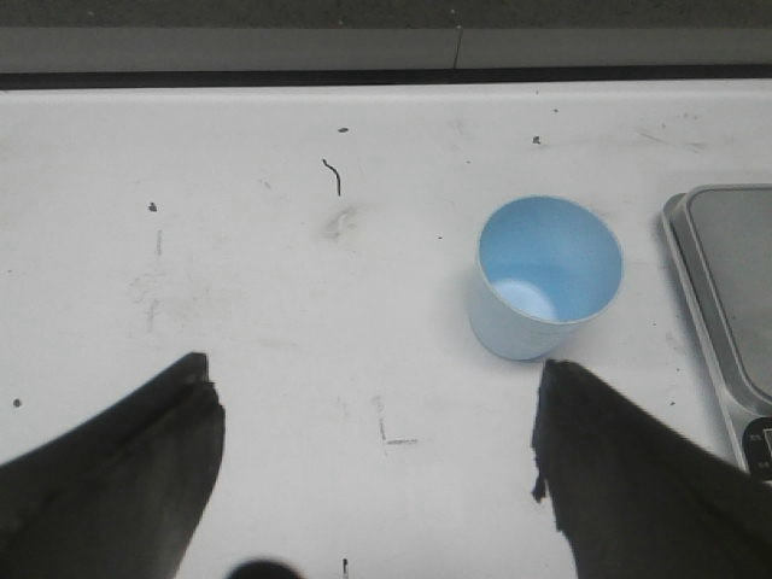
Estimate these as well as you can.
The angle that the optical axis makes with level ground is 63°.
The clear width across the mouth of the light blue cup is 7cm.
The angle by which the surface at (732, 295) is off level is 3°.
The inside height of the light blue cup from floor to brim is 8cm.
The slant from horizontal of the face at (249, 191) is 0°.
